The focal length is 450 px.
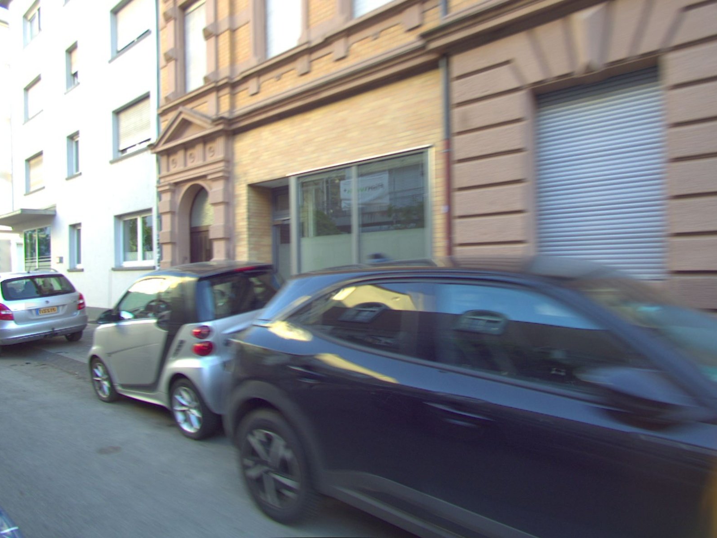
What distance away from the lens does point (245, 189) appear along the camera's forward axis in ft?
27.4

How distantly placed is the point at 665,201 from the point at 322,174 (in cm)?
460

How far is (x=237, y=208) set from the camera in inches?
336

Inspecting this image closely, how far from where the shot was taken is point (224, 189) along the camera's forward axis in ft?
27.9

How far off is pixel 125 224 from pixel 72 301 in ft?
14.3

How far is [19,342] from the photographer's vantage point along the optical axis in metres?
7.51

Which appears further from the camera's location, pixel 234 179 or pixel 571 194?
pixel 234 179

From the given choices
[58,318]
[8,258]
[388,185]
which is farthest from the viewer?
[8,258]

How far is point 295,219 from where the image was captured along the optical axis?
7570 mm

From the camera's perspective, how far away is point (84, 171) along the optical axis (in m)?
13.1

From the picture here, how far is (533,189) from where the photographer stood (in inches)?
198

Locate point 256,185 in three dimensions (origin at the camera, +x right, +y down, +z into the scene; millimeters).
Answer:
(-1969, -1556, 8470)

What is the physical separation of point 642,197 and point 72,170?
15.5m

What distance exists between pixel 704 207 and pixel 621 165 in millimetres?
878

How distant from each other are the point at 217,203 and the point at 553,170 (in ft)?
19.7

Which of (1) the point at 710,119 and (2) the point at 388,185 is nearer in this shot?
(1) the point at 710,119

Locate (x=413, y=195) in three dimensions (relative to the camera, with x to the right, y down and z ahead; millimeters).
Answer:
(1520, -2012, 12683)

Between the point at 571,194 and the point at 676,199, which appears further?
the point at 571,194

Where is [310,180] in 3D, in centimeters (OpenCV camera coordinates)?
(-87, -153, 794)

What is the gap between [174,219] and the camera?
31.9 ft

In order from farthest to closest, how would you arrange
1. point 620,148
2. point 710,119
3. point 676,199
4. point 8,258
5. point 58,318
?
point 8,258
point 58,318
point 620,148
point 676,199
point 710,119

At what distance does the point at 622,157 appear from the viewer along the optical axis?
4840 millimetres

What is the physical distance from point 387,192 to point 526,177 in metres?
8.28
